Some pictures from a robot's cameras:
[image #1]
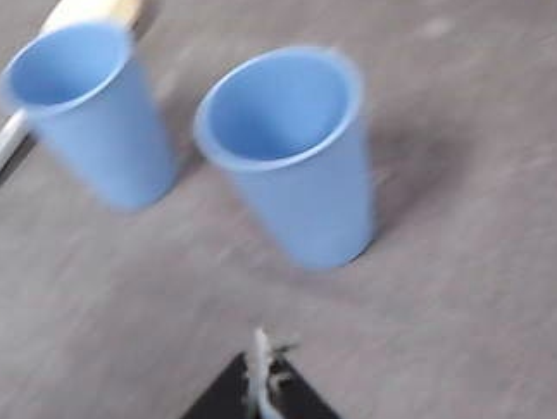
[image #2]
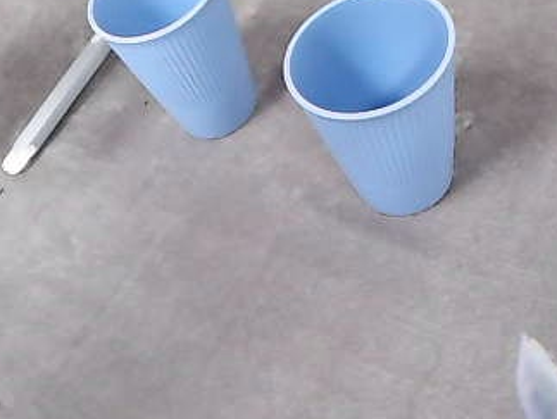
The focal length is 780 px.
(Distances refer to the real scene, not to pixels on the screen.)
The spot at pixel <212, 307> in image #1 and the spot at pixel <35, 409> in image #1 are 11.6 centimetres apart.
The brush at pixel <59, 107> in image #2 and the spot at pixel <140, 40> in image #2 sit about 17.3 centimetres from each other.
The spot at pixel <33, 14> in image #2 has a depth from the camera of 65.9 centimetres.
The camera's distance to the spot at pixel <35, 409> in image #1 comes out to 44.1 centimetres.
